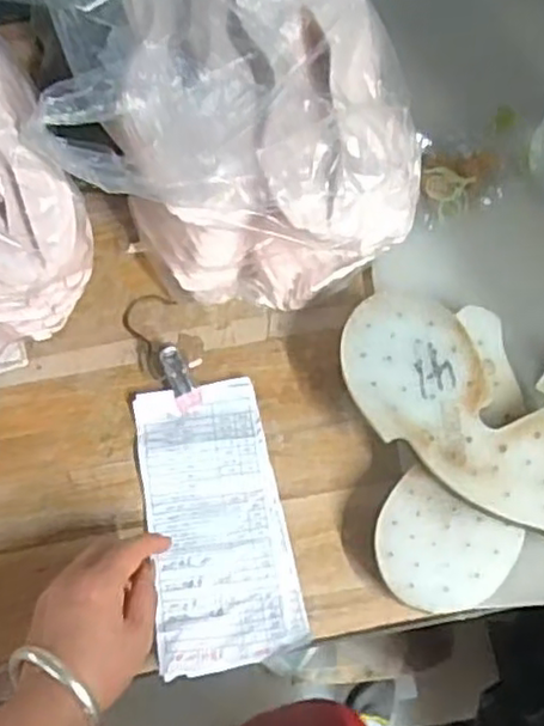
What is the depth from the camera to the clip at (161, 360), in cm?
60.5
